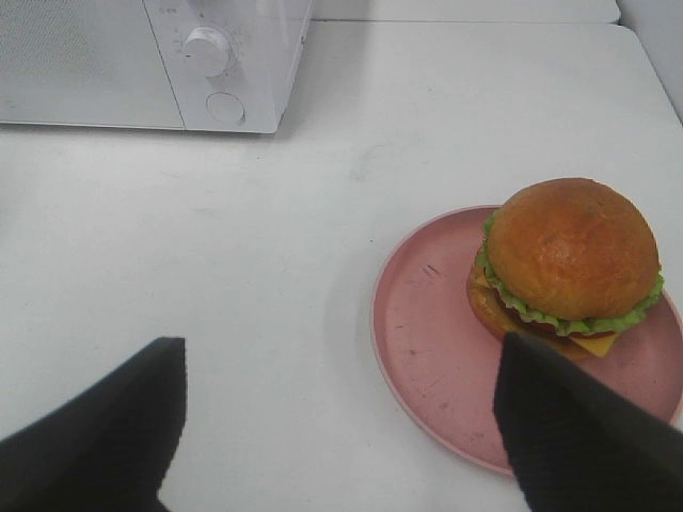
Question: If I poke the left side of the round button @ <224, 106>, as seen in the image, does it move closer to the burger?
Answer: yes

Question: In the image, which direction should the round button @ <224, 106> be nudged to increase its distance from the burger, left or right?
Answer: left

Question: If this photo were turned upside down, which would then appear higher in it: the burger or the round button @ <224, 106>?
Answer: the burger

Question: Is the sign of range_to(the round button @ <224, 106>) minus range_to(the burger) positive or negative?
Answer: positive

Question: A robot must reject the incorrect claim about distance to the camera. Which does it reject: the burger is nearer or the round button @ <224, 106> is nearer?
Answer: the round button is nearer

